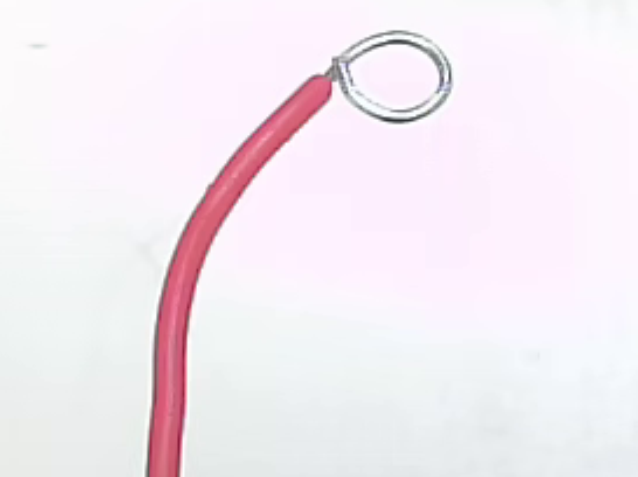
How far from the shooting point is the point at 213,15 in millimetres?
276

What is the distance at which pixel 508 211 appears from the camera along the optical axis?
0.260 meters

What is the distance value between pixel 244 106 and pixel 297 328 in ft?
0.133

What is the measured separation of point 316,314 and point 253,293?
0.011 meters

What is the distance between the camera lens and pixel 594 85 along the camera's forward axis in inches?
10.62

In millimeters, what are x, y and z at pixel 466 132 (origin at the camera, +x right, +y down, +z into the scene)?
(24, -18, 266)

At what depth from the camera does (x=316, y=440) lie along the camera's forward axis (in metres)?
0.244

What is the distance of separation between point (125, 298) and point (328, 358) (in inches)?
1.32

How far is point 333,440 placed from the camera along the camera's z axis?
244mm

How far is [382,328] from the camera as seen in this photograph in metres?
0.251

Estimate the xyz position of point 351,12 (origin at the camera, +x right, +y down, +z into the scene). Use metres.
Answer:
(0.006, -0.039, 0.276)

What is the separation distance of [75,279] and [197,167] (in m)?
0.027

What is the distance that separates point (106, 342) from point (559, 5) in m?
0.097

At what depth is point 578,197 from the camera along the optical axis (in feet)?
0.855

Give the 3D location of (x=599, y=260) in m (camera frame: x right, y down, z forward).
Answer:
(0.045, 0.004, 0.256)

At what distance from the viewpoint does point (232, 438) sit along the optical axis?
0.244 metres

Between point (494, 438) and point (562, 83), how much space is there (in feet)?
0.210

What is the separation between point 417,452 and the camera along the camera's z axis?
24.3cm
